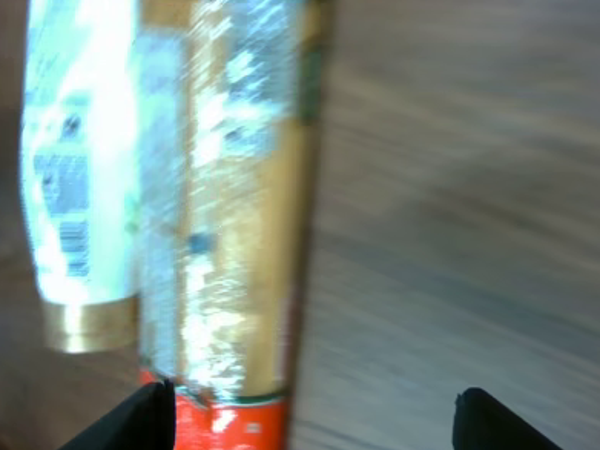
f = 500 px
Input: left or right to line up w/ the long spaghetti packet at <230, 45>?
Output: Left.
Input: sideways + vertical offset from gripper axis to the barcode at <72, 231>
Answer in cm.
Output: 11.4 cm to the left, 2.6 cm down.
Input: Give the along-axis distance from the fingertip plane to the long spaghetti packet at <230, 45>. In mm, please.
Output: 128 mm.
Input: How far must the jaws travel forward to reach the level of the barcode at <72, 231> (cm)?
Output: 13.6 cm.
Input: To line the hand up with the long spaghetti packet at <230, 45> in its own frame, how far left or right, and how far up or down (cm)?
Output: 3.3 cm to the left, 5.6 cm up.
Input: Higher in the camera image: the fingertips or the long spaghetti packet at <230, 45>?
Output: The long spaghetti packet at <230, 45>.
